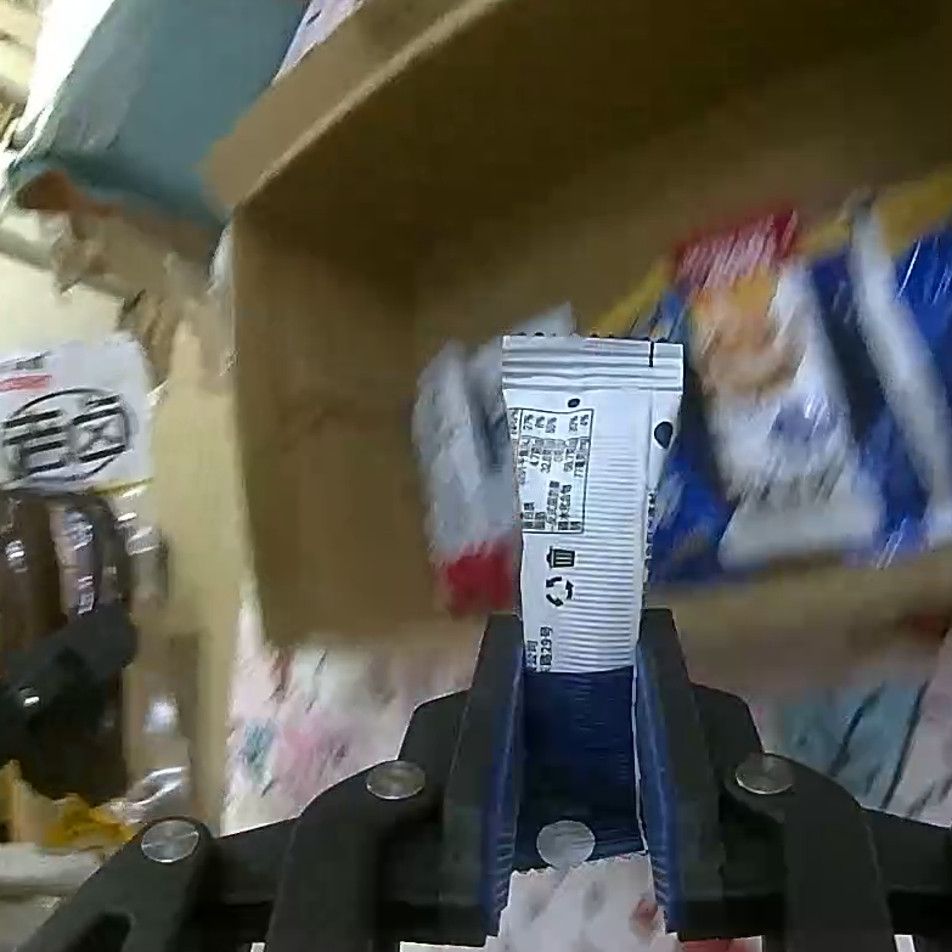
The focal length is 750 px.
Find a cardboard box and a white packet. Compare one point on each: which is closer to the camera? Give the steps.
Cardboard box: at (747, 17), depth ≈ 20.7 cm
White packet: at (592, 407), depth ≈ 10.2 cm
Compare the depths: 10.2 < 20.7
Closer to the camera: white packet
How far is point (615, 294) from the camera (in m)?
0.281
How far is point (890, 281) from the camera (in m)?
0.184
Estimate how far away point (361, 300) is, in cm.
32.4
